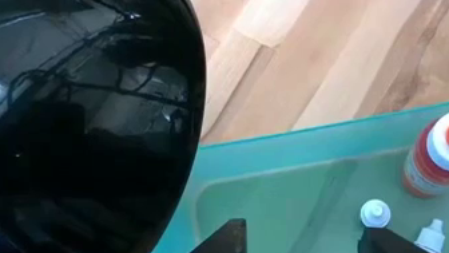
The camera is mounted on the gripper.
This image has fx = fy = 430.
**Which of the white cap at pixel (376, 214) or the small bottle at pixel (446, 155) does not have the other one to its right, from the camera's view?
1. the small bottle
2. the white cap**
1

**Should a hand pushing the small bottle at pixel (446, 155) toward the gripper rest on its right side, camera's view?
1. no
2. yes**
2

